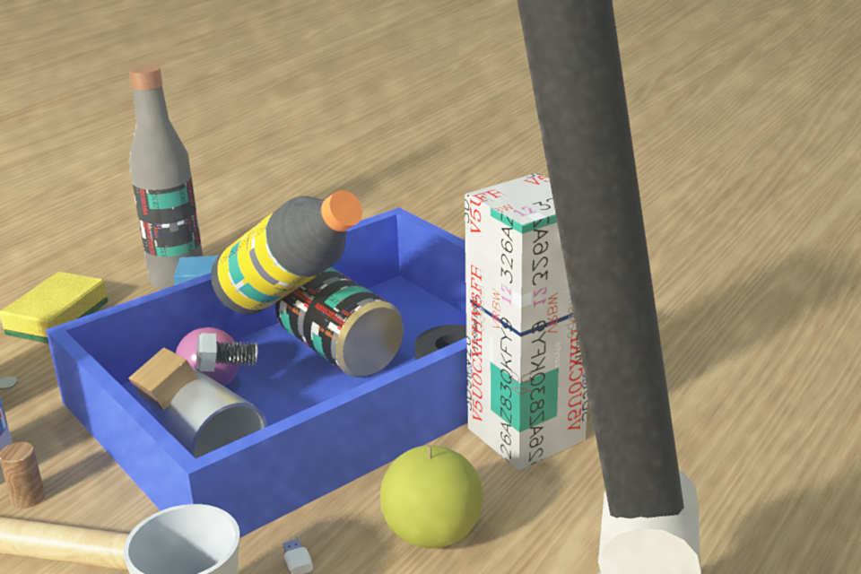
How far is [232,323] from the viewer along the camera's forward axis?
40.65 inches

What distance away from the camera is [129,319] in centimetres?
95.9

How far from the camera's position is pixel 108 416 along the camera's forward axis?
2.808ft

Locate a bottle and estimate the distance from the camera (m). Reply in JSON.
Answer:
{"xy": [284, 251], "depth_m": 0.879}

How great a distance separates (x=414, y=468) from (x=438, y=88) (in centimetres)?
105.8

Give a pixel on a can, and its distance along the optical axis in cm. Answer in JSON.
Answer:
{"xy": [343, 323], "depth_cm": 93.8}

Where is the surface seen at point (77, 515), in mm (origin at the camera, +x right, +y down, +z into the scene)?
(-269, 174, 825)

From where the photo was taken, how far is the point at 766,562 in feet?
2.488

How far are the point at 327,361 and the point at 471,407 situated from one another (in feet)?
0.564

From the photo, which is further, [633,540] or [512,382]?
[512,382]

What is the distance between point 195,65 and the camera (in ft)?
6.128

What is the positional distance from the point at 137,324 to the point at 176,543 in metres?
0.299

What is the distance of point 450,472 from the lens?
754 millimetres

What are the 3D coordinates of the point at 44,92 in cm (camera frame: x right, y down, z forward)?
(-62.7, -31.5, 175.4)

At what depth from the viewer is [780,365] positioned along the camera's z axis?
980mm

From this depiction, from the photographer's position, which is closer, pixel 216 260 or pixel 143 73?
pixel 216 260

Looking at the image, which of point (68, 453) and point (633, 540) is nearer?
point (633, 540)

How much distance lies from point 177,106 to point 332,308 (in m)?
0.839

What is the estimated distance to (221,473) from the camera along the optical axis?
0.763 meters
